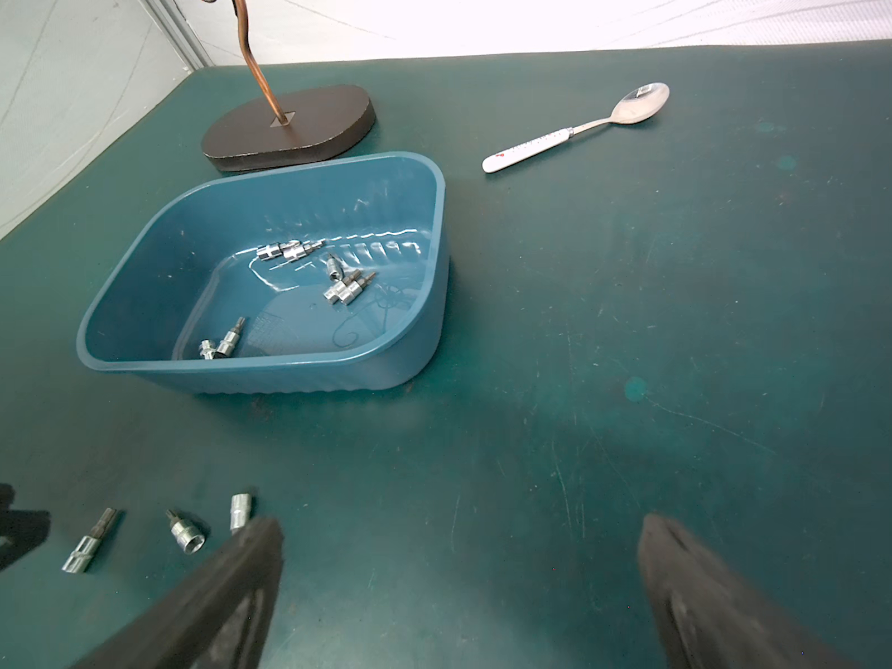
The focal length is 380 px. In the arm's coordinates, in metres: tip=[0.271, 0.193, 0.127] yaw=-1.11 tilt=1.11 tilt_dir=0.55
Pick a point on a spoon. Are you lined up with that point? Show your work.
Spoon: pixel (645, 101)
Where the gripper would land if lowered straight down: (504, 587)
Offset right in the image ~ 0.167 m
Offset up in the image ~ 0.366 m
Image right, in the arm's axes = (cos(yaw), sin(yaw)) = (cos(-1.11), sin(-1.11)) = (0.445, -0.896)
Image up, in the arm's axes = (-sin(yaw), cos(yaw)) = (0.896, 0.445)
Move = offset right * image right + offset up * image up = 0.167 * (0.445, -0.896) + 0.366 * (0.896, 0.445) = (0.402, 0.013) m
Goal = tip + move = (0.271, 0.193) + (0.402, 0.013) = (0.673, 0.206) m
Distance to move = sqrt(0.402**2 + 0.013**2) = 0.402 m
Lined up (within 0.02 m)? 0.402 >= 0.02, so no
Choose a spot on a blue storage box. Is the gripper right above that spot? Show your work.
Blue storage box: pixel (188, 280)
Where the gripper would land if lowered straight down: (504, 587)
Offset right in the image ~ -0.255 m
Offset up in the image ~ 0.210 m
Image right, in the arm's axes = (cos(yaw), sin(yaw)) = (cos(-1.11), sin(-1.11)) = (0.445, -0.896)
Image up, in the arm's axes = (-sin(yaw), cos(yaw)) = (0.896, 0.445)
Move = offset right * image right + offset up * image up = -0.255 * (0.445, -0.896) + 0.210 * (0.896, 0.445) = (0.075, 0.322) m
Goal = tip + move = (0.271, 0.193) + (0.075, 0.322) = (0.346, 0.515) m
Distance to move = sqrt(0.075**2 + 0.322**2) = 0.331 m
Lined up (within 0.02 m)? 0.331 >= 0.02, so no
